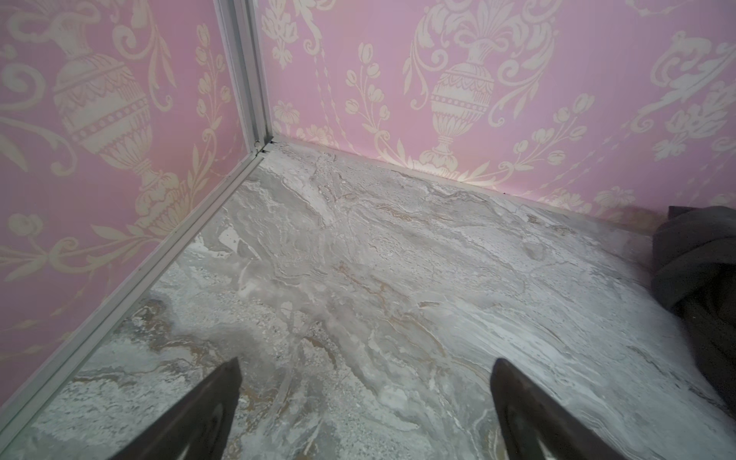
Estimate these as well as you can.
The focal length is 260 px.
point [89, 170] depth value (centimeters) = 24
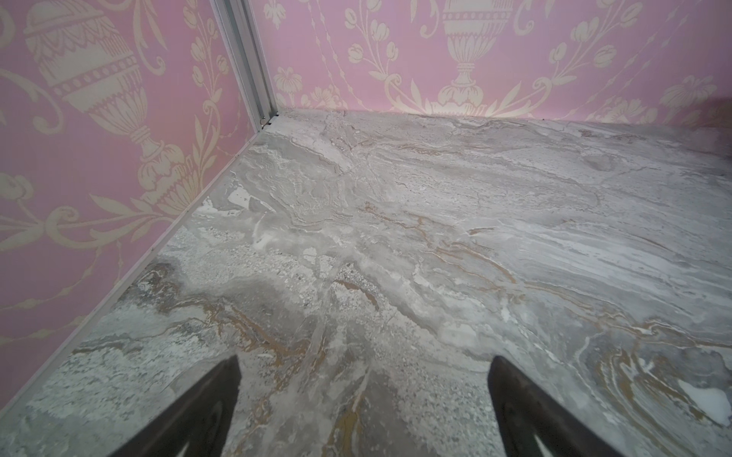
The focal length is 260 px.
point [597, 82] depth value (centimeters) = 34
